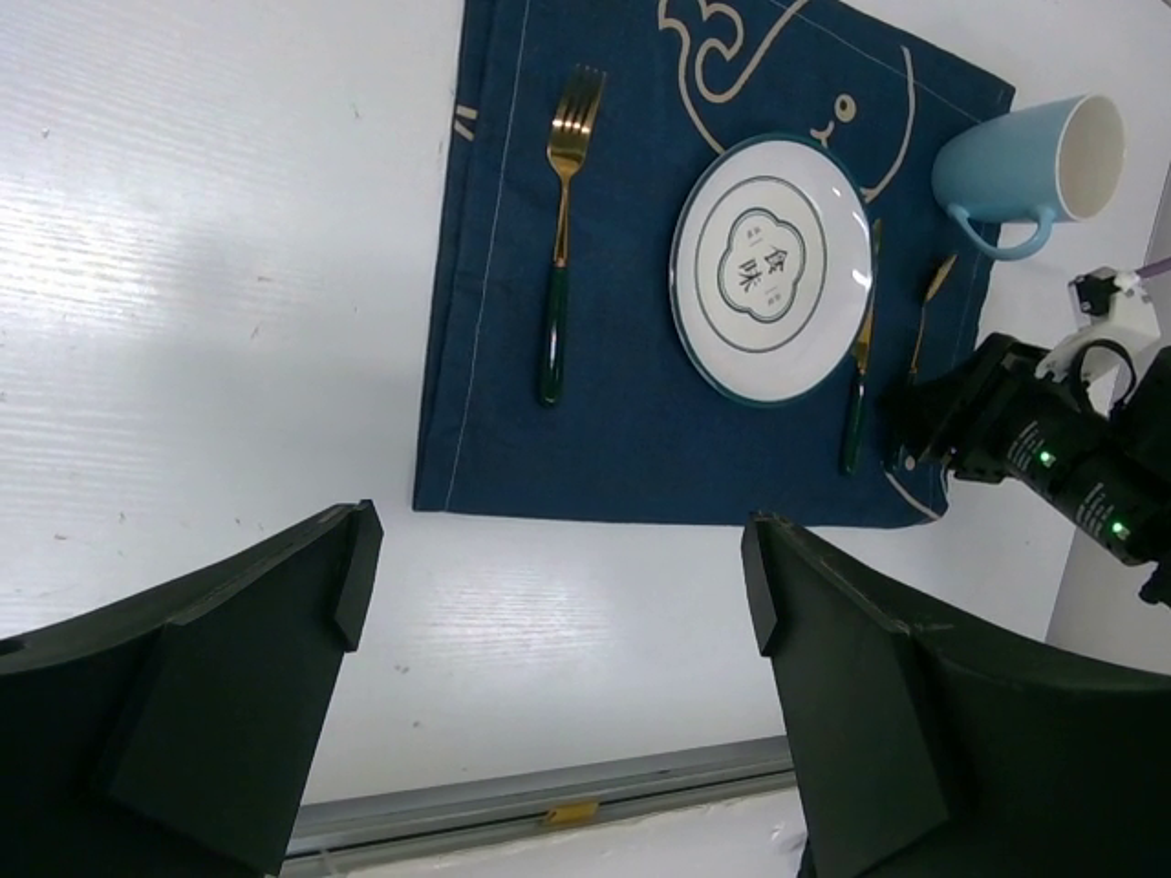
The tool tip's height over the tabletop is 268 millimetres.
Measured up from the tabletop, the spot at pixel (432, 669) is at 0 millimetres.
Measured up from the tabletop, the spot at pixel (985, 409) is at 107 millimetres.
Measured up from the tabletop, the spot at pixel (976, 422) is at 103 millimetres.
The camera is 397 millimetres above the tabletop.
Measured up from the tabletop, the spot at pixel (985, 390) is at 104 millimetres.
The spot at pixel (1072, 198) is 92 millimetres above the tabletop.
